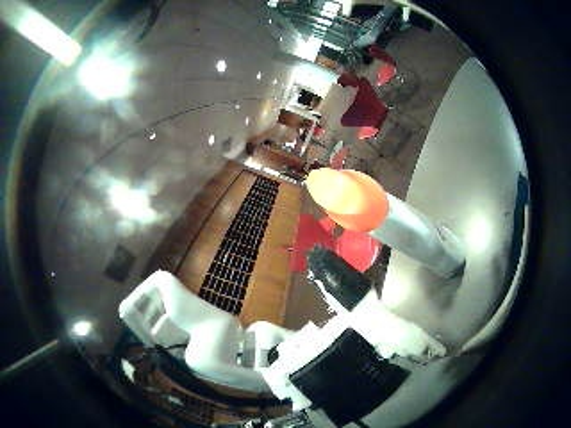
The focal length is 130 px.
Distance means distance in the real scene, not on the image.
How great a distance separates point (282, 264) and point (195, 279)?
1.901m

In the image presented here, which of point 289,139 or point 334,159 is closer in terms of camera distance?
point 334,159

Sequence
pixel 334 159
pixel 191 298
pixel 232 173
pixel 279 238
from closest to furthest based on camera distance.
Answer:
1. pixel 191 298
2. pixel 334 159
3. pixel 279 238
4. pixel 232 173

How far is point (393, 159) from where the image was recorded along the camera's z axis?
3.892 feet

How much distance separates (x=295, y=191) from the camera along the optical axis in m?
4.643

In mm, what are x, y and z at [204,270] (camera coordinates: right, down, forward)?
(-1609, 1211, 2385)

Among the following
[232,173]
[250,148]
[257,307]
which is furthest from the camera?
[250,148]

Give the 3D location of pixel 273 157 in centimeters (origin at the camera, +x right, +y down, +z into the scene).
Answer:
(-39.6, -218.1, 537.6)

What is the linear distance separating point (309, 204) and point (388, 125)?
251.7 cm

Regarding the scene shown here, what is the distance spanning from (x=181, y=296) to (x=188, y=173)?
3377mm

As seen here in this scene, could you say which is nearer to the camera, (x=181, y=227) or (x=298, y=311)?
(x=298, y=311)

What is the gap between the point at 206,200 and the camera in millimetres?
3396

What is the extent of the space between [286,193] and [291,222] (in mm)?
1096

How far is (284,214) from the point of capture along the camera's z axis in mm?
3893

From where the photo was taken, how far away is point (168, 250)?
2.315 metres

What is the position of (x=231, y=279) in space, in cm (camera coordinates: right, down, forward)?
(-106.6, 139.3, 248.3)

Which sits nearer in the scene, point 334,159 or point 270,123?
point 334,159

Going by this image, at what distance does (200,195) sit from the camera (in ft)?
11.272

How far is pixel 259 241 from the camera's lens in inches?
126.92

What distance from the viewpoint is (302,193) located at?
4610mm

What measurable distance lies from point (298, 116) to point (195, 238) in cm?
566.4

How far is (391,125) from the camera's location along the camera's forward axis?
1.248m

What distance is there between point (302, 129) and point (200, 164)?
4.262 meters
